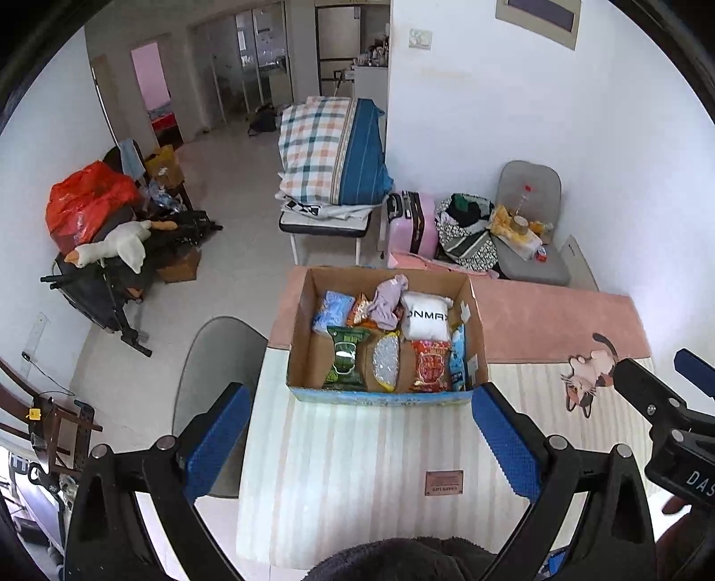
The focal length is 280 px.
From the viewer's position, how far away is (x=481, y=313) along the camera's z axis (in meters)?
0.64

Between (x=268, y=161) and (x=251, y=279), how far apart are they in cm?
169.6

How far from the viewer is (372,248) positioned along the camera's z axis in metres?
1.80

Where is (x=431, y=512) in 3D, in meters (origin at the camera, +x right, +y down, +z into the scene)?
(0.136, 0.396, 0.397)

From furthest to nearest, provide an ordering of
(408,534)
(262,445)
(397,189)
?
(397,189), (262,445), (408,534)

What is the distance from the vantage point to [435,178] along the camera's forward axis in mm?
1283

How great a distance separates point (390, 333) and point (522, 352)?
13.30 inches

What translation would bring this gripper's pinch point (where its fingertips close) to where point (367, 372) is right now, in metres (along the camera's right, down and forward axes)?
(0.016, 0.106, 0.426)

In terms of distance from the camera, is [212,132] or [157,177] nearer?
[157,177]

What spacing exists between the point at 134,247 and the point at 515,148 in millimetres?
2075

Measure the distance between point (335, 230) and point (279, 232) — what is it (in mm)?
800

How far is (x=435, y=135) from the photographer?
42.54 inches

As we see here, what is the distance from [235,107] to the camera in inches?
132.87

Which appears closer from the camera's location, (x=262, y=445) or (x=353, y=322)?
(x=262, y=445)

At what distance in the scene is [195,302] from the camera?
1.56m

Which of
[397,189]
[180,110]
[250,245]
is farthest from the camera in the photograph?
[180,110]

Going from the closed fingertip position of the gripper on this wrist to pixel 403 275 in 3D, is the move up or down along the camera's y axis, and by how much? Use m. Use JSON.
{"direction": "up", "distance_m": 0.096}

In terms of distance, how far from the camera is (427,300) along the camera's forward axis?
0.58m

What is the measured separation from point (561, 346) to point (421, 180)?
1.07 m

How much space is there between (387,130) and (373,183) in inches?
10.91

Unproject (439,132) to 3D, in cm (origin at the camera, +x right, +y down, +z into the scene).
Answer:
(37.4, -80.5, 106.3)

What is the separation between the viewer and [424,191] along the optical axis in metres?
1.36

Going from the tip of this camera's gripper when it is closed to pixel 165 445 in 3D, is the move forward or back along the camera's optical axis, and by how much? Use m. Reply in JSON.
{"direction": "back", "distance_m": 0.069}

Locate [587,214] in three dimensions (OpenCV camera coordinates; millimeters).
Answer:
(1127, -441, 951)

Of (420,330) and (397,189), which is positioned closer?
(420,330)

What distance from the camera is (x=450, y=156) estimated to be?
1160mm

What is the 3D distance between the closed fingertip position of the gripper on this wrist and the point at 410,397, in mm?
337
